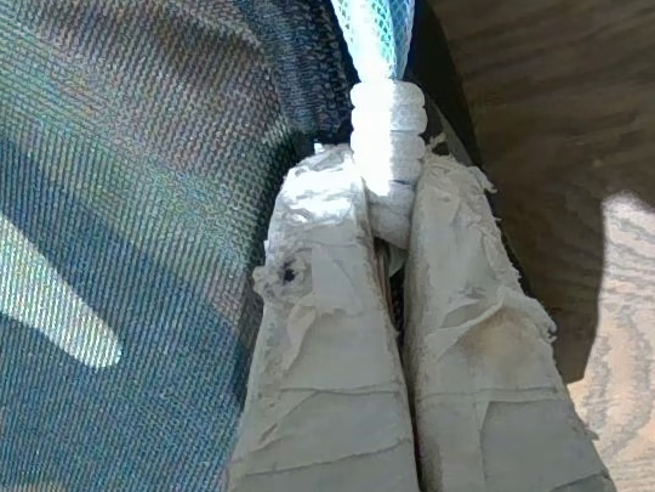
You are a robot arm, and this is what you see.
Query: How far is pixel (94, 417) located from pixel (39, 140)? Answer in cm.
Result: 5.9 centimeters
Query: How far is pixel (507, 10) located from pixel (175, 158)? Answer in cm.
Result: 18.0 centimeters
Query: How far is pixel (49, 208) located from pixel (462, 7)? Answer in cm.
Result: 18.4 centimeters
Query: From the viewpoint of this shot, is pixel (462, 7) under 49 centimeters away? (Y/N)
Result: Y
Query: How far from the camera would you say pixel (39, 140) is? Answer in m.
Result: 0.153 meters
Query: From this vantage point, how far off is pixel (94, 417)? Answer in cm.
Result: 16.7 centimeters
